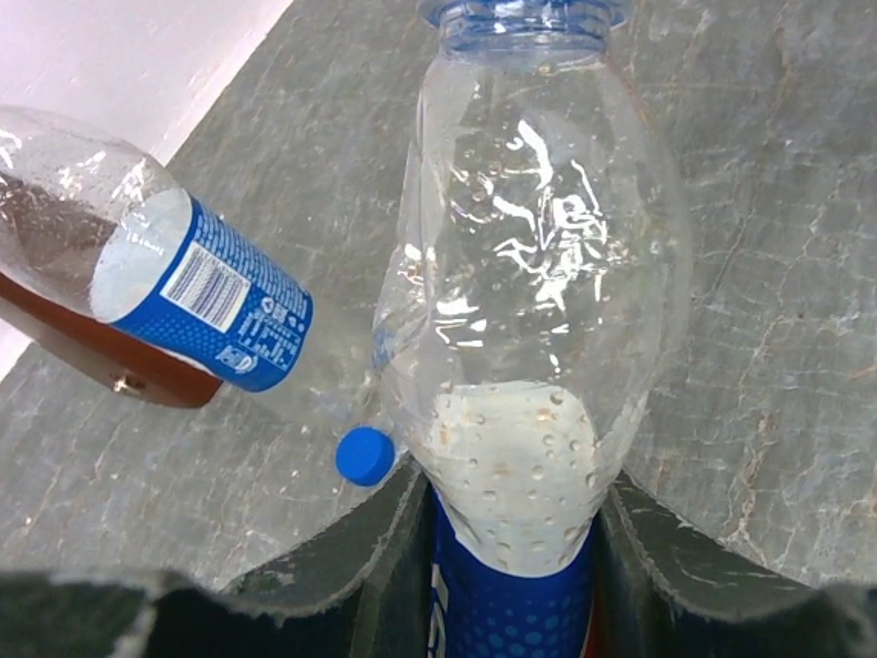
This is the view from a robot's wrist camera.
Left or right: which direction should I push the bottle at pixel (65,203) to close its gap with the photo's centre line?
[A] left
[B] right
[B] right
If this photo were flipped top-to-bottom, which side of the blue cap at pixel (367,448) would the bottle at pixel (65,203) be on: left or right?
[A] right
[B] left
[B] left
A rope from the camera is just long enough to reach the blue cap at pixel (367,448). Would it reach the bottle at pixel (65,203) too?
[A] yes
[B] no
[A] yes
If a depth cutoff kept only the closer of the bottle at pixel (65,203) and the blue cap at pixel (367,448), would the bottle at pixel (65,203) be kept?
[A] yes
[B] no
[A] yes
